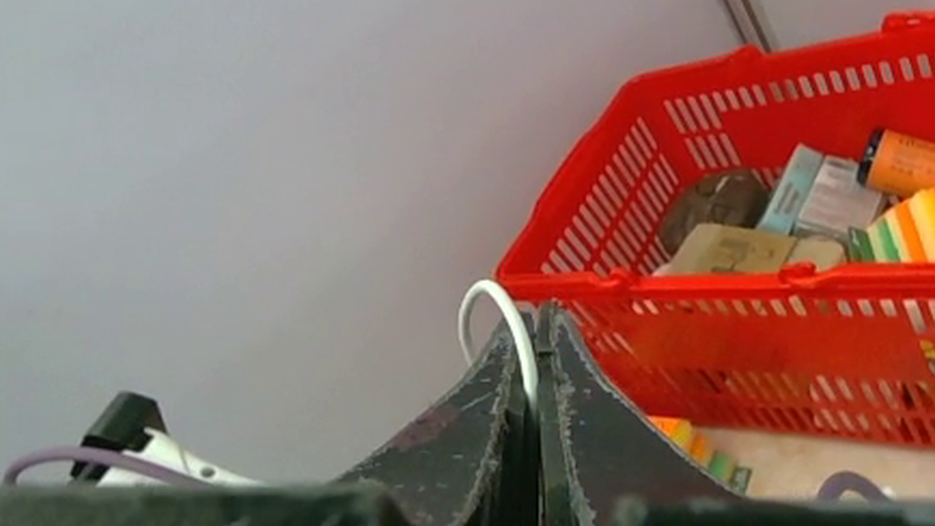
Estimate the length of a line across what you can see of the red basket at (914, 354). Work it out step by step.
Physical span ≈ 35.5 cm
Edge pixels: (776, 429), (817, 46)
Span in the image = √((817 - 776)² + (429 - 46)²) = 385 px
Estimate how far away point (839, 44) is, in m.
0.774
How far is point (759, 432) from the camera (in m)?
0.784
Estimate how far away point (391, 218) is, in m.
0.859
